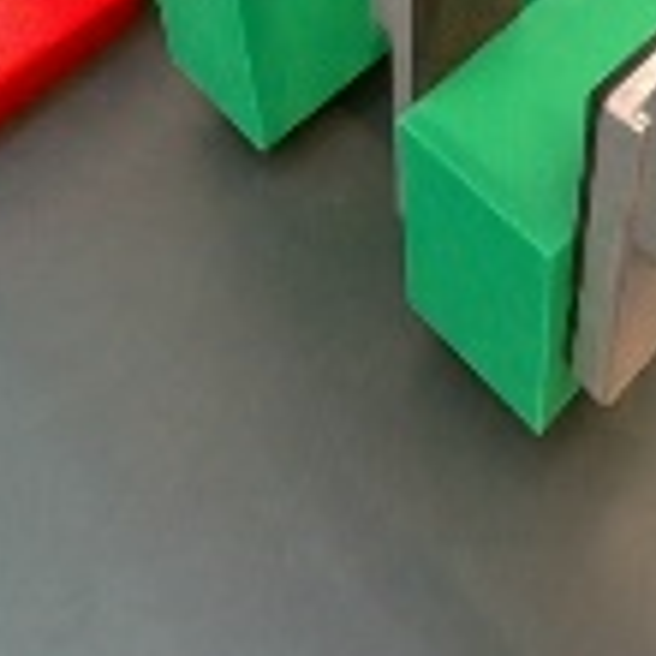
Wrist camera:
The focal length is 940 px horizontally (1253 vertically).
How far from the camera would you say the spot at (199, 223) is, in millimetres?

Around 185 mm.

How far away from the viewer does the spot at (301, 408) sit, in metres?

Looks like 0.160 m.

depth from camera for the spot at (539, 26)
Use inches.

6.1 in or so.

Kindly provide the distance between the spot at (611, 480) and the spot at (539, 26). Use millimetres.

Somewhere around 58 mm.

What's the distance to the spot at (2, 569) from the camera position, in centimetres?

The spot at (2, 569) sits about 15.1 cm away.

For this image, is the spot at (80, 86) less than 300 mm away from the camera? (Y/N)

Y.

